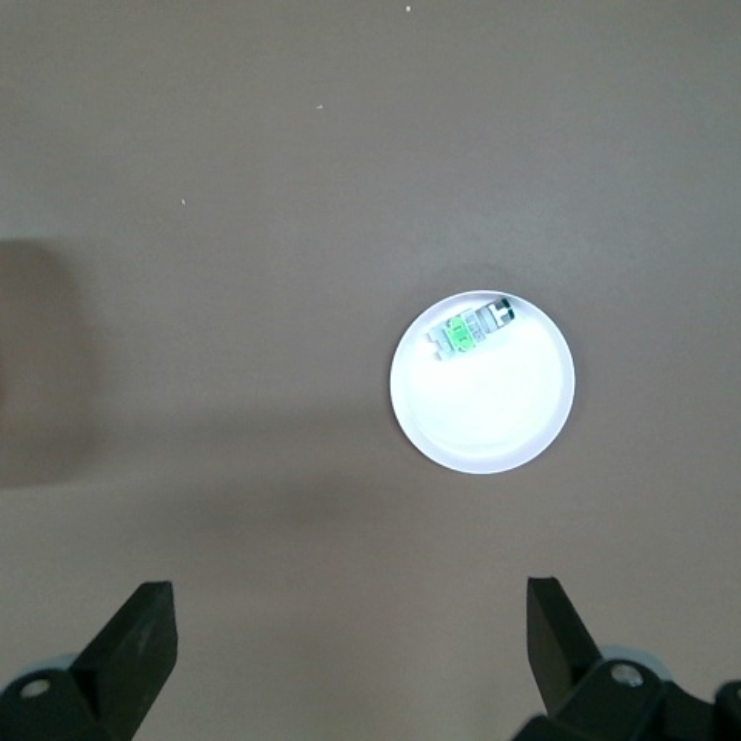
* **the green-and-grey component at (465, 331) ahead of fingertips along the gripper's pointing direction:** 424 mm
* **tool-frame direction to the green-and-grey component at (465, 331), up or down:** up
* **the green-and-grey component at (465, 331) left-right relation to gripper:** right
